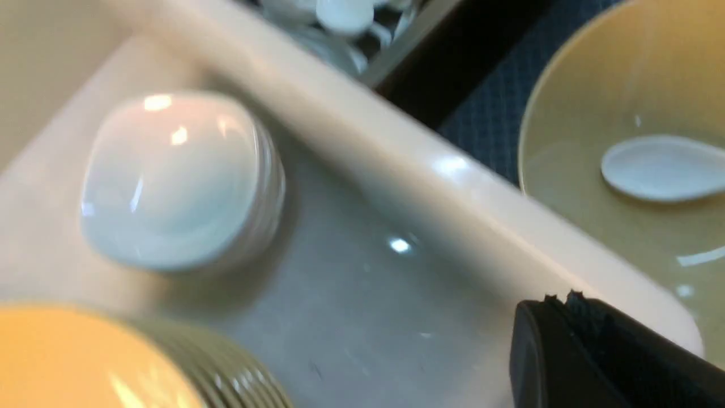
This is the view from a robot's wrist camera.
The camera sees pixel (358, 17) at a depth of 15.2 in.
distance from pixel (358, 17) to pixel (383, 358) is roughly 9.8 in
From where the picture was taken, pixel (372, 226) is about 14.7 in away.
